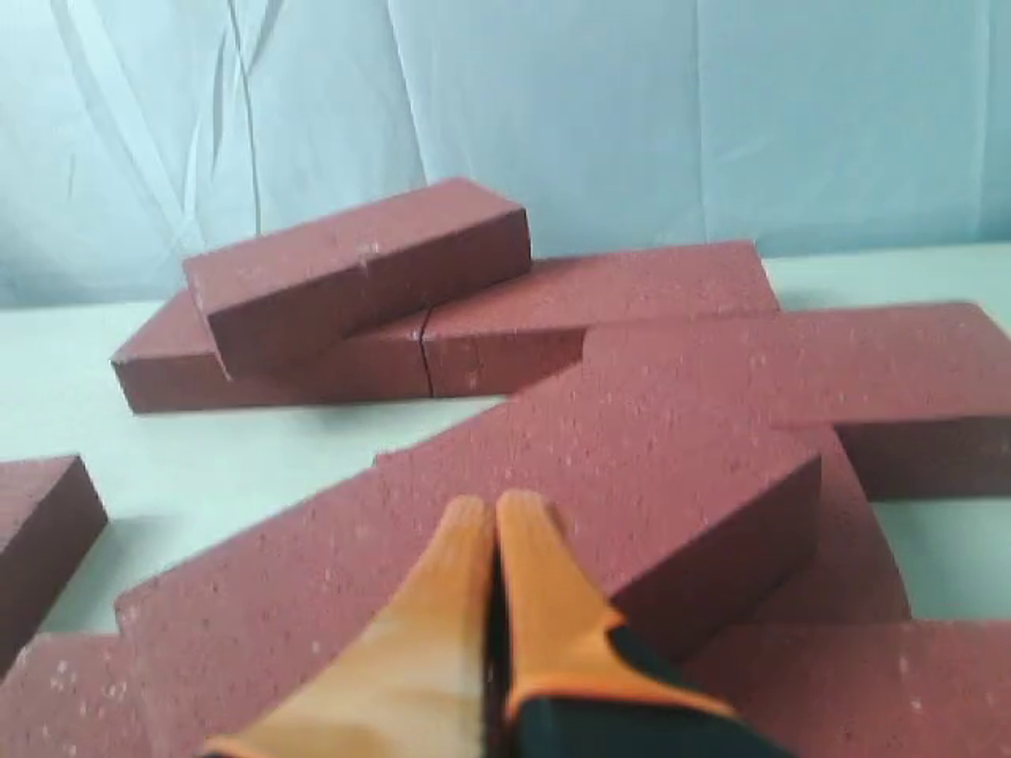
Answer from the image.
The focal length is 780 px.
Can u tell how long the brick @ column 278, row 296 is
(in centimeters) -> Best guess, 23.4 cm.
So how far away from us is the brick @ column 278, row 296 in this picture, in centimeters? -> It's 50.8 cm away.
